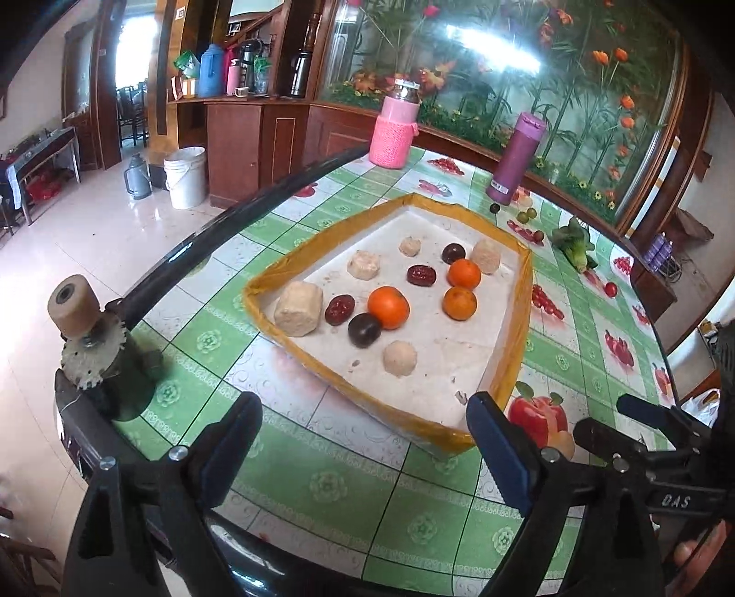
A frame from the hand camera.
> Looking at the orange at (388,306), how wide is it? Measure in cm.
Roughly 3.6 centimetres.
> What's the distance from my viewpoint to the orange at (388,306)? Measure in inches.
Roughly 8.6 inches.
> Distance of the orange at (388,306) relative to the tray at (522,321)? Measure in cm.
Roughly 11.8 centimetres.
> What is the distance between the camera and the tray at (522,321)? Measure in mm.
Roughly 215 millimetres.
